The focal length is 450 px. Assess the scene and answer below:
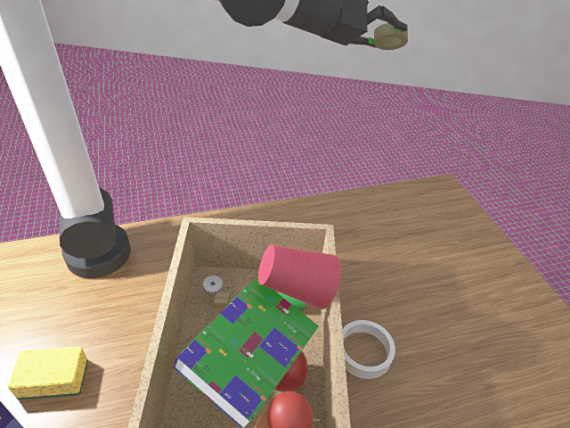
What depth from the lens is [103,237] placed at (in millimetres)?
765

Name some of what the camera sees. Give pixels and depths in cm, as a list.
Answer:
- sponge (48, 373): 64.0 cm
- cup (301, 275): 64.3 cm
- gear (213, 281): 77.7 cm

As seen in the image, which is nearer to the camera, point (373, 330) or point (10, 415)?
point (10, 415)

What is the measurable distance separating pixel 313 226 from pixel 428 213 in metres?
0.348

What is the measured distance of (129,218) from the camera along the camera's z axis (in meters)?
2.030

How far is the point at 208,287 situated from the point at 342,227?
1.059 ft

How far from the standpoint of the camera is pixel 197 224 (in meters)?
0.766

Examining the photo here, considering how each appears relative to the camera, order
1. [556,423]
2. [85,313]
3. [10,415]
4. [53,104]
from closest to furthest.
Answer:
1. [10,415]
2. [53,104]
3. [556,423]
4. [85,313]

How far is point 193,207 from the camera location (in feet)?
6.920

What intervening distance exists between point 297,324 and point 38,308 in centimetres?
45.2

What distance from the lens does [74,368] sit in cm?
64.6

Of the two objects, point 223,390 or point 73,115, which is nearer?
point 223,390

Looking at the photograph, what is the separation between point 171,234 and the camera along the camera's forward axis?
2.959ft

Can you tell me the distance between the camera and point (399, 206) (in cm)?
100.4

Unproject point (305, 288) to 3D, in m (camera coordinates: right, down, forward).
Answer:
(0.029, 0.108, 0.648)

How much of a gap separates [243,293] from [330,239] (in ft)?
0.610

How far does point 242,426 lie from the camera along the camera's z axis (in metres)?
0.558

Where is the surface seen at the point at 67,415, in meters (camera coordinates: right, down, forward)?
(-0.310, 0.288, 0.637)
